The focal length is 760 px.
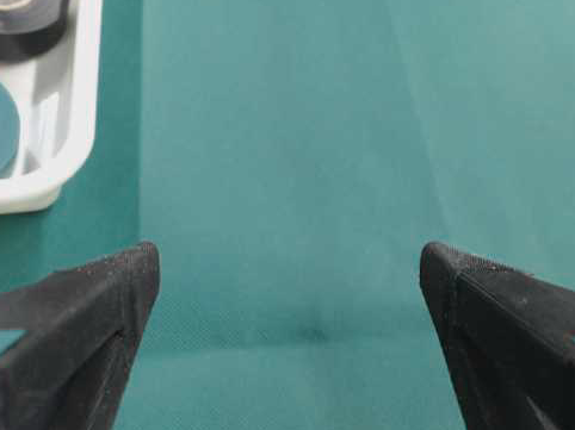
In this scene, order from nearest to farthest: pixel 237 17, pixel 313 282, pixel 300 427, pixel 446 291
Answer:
pixel 446 291 → pixel 300 427 → pixel 313 282 → pixel 237 17

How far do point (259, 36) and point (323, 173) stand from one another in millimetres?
99

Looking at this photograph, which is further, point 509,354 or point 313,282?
point 313,282

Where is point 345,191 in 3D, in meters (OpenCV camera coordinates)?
(0.026, -0.011, 0.342)

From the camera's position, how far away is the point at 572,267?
31.7 cm

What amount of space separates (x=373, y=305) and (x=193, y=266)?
76 mm

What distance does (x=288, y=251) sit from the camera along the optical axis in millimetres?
322

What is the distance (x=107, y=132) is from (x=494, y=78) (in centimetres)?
19.3

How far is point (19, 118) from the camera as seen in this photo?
34.1 cm

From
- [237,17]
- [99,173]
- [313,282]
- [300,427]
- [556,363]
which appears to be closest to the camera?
[556,363]

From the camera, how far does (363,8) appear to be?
0.416 metres

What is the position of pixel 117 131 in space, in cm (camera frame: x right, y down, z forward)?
(-8.1, -4.0, 36.3)

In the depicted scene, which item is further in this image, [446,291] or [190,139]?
[190,139]

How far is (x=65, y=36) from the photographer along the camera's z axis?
400 millimetres

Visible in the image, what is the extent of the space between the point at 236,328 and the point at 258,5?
0.653ft

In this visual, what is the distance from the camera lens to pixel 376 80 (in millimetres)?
384

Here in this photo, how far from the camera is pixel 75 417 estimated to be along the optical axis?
0.130 metres

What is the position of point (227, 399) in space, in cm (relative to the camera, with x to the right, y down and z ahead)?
(-2.3, 6.9, 28.3)

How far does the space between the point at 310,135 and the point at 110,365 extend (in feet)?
0.775

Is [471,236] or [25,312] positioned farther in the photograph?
[471,236]

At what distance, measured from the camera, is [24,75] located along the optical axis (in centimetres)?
38.5

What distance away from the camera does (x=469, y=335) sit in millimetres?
135

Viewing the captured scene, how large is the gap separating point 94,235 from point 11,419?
233 mm
